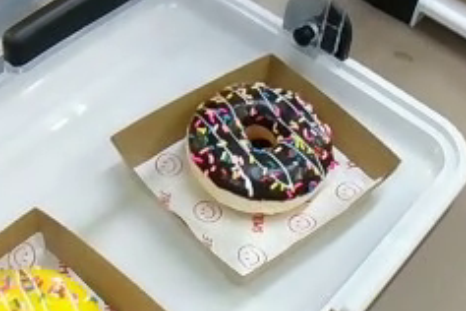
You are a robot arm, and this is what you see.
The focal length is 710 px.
From the viewpoint of this photo, the brown card box at (x=118, y=292) is 38.6 cm away.
The physical width of the sprinkled chocolate donut at (x=258, y=144) comes out to 9.0 cm.
